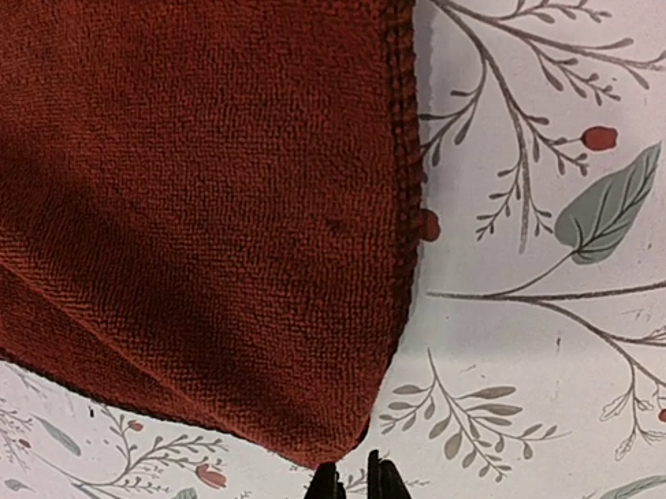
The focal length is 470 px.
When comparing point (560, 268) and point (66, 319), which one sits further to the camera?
point (66, 319)

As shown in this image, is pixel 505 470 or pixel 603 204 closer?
pixel 603 204

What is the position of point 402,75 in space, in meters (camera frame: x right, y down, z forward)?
(0.014, -0.035, 0.088)

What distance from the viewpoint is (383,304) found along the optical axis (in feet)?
0.341

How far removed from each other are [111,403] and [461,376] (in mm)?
112

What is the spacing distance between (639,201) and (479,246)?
4.0 centimetres

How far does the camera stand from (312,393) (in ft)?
0.376

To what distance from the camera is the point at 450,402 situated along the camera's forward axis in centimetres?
11.8

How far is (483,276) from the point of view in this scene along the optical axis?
0.342 ft

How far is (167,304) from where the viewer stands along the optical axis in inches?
4.36

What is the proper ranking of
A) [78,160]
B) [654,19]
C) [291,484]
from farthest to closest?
[291,484]
[78,160]
[654,19]

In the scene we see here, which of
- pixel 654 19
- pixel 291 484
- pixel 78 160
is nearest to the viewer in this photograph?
pixel 654 19

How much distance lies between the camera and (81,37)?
3.69 inches

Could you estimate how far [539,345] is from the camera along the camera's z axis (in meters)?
0.108

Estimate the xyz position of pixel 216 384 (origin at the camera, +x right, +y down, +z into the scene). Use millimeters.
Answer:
(-30, 35, 114)

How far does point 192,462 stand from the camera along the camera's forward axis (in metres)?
0.149

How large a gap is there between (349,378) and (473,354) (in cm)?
3.2

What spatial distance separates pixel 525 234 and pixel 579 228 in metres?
0.013

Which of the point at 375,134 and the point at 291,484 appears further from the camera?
the point at 291,484

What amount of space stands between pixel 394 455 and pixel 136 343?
0.080m

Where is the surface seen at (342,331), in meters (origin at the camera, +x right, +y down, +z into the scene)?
(0.002, 0.019, 0.107)

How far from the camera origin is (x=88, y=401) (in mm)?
150

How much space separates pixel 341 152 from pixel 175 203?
4.1 cm
